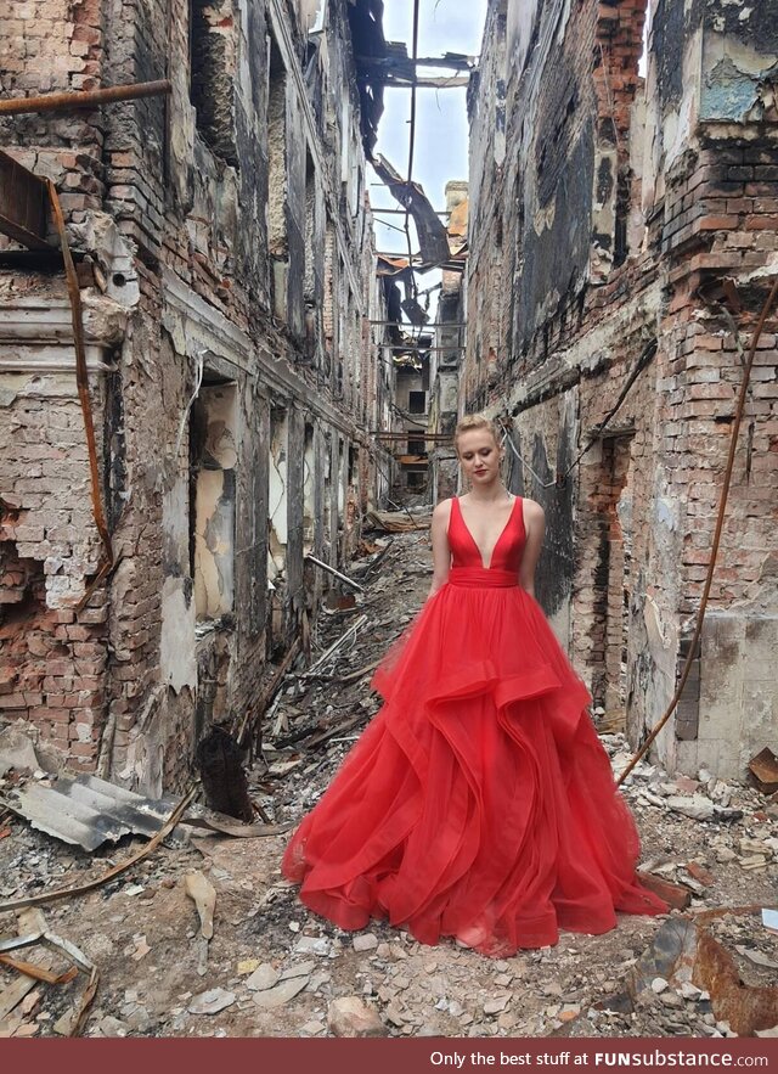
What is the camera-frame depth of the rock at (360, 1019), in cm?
226.8
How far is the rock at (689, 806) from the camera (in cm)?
397.7
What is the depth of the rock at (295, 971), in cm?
250.2
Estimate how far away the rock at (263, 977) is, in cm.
248.6
